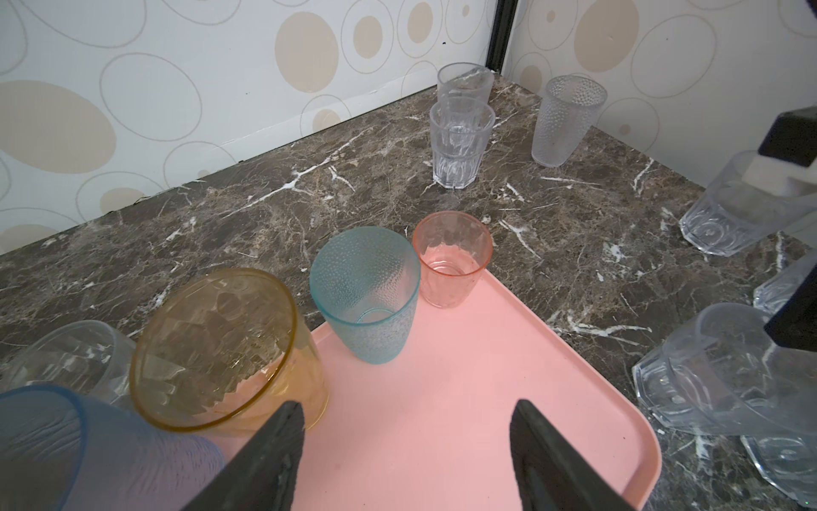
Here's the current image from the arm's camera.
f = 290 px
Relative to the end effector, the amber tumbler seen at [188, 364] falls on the left.
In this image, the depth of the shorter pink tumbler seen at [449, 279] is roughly 24.5 centimeters.
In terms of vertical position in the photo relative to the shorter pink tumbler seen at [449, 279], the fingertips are further down.
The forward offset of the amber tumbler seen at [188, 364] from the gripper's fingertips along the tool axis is 6.8 centimeters.
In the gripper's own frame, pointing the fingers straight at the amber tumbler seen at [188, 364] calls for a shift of 13.0 centimeters left and 4.5 centimeters down.
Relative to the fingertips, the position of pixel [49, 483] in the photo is lower.
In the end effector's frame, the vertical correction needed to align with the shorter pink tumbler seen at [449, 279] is 3.9 centimeters down.
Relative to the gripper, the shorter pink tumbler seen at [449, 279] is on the right.
